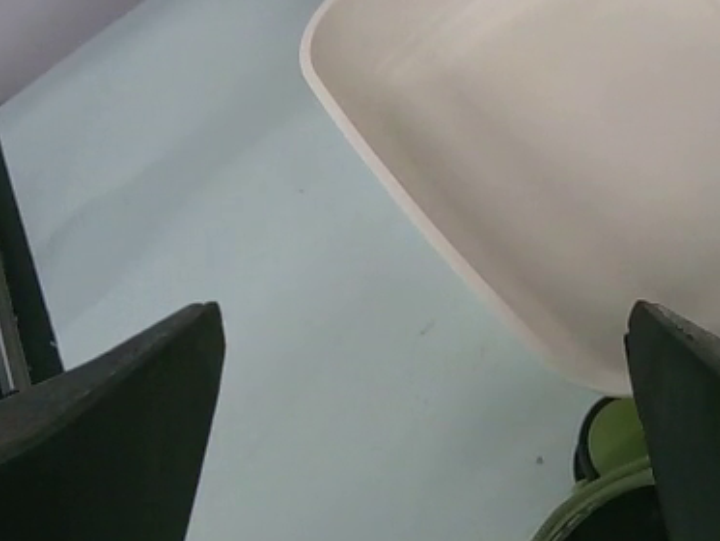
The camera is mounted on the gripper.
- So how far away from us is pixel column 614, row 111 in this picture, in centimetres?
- I'd say 47.6 cm.
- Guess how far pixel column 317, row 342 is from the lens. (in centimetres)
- Close to 49.4 cm.
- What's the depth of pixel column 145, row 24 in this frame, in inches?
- Around 28.6 in.
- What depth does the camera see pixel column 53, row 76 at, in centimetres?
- 74.9 cm.
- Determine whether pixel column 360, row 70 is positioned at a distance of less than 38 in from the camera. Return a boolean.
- true
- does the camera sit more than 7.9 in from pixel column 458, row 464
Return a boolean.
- true
